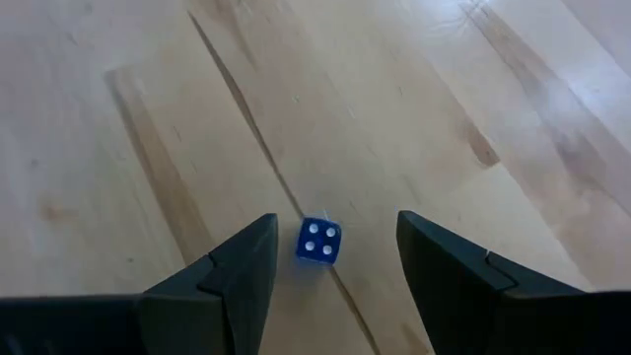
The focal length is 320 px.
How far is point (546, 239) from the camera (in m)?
0.128
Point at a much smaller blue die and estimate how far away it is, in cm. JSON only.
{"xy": [320, 231], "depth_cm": 10.8}
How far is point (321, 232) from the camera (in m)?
0.108
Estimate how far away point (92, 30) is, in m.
0.137
